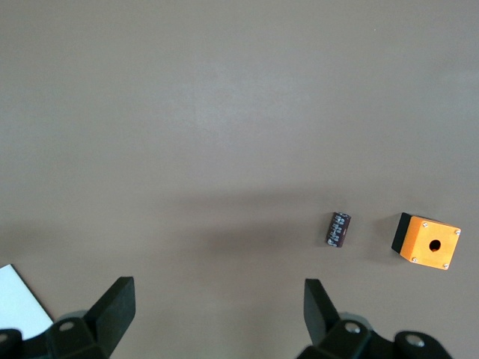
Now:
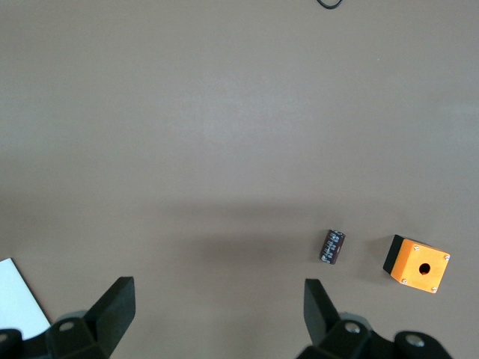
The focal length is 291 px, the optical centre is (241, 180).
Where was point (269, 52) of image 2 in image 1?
[258, 31]
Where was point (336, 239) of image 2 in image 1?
[341, 222]
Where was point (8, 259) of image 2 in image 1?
[8, 265]
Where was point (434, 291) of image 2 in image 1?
[446, 267]
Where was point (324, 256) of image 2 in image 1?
[330, 240]
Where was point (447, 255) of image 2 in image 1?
[458, 230]
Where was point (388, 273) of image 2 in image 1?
[397, 252]
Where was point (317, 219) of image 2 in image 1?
[321, 202]
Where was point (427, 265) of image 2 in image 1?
[437, 242]
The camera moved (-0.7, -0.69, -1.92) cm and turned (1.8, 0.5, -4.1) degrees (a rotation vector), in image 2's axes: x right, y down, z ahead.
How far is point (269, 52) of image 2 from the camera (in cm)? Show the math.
In image 1: (258, 31)
Lens distortion: small
Corrected for the turn = (258, 31) rotated by (-1.8, -0.5, 4.1) degrees = (265, 44)
Shift in y = 44 - 52 = -8 px, too small to triangulate
Depth ≈ 53.7 cm
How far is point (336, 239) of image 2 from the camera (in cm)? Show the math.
In image 1: (341, 222)
Lens distortion: small
Corrected for the turn = (341, 222) rotated by (-1.8, -0.5, 4.1) degrees = (335, 238)
Shift in x = 335 - 336 = -1 px, too small to triangulate
Depth ≈ 54.7 cm
